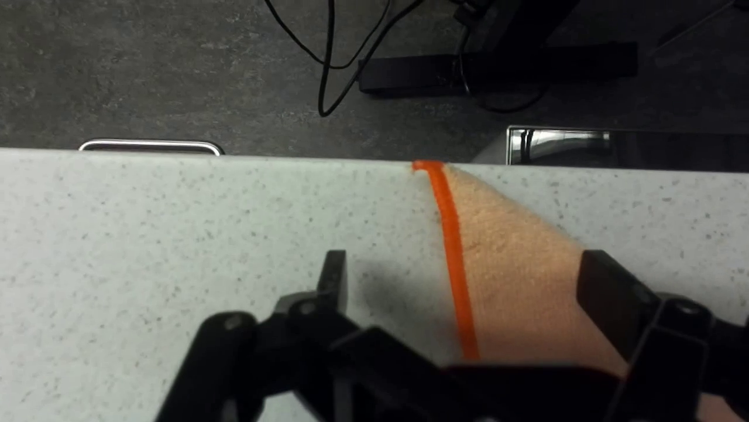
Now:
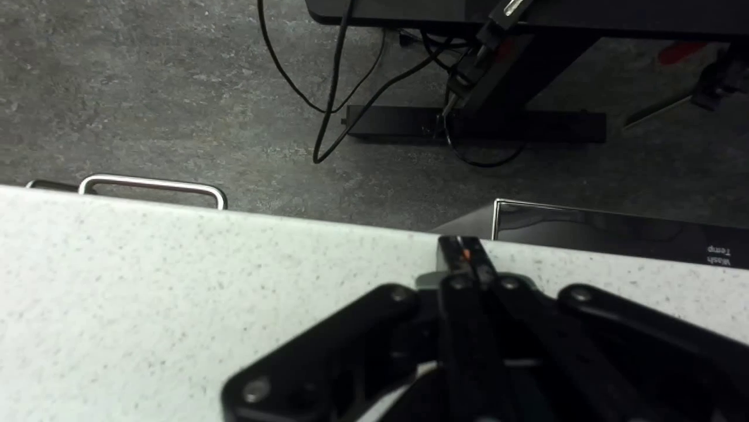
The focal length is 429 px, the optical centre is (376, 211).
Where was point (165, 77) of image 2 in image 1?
[173, 49]
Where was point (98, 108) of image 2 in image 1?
[111, 87]
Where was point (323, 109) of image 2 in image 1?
[334, 67]
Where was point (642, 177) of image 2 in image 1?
[680, 110]
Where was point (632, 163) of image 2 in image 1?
[668, 95]
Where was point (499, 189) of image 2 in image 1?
hidden
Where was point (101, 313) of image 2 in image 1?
[91, 272]
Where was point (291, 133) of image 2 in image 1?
[304, 95]
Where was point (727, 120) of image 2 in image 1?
out of view
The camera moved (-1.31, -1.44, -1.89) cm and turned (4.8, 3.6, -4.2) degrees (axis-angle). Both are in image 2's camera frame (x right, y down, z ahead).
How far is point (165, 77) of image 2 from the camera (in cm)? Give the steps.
Same point in image 1: (173, 49)
Lens distortion: small
Without the rotation = (173, 49) rotated by (-4.8, -3.6, 4.2) degrees = (157, 69)
Shift in x = 157 - 165 = -8 px, too small to triangulate
Depth by eye ≈ 114.7 cm
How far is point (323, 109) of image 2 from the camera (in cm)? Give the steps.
Same point in image 1: (334, 67)
Lens distortion: small
Without the rotation = (334, 67) rotated by (-4.8, -3.6, 4.2) degrees = (317, 101)
Shift in y = 101 - 109 = -8 px, too small to triangulate
Depth by eye ≈ 112.1 cm
